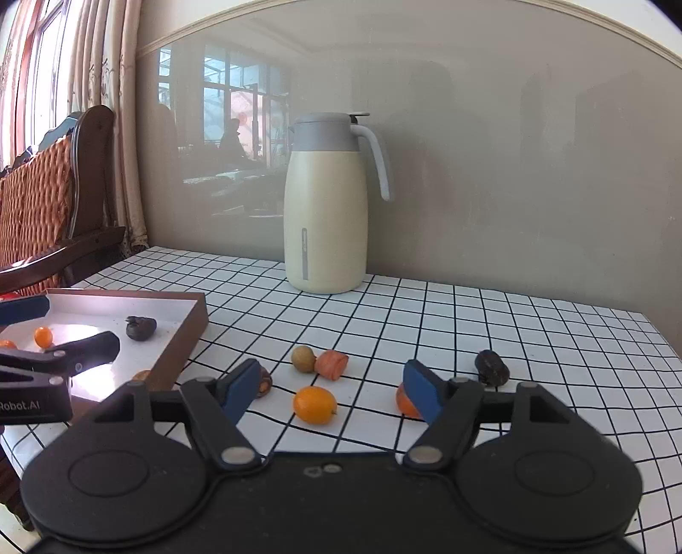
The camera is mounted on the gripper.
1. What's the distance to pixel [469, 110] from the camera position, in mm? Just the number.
425
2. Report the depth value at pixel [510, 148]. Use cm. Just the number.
42.6
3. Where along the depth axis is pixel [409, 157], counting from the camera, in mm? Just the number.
491
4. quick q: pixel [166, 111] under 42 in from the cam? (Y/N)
Y
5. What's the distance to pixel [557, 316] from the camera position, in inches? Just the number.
16.4
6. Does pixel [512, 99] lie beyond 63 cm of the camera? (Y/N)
N
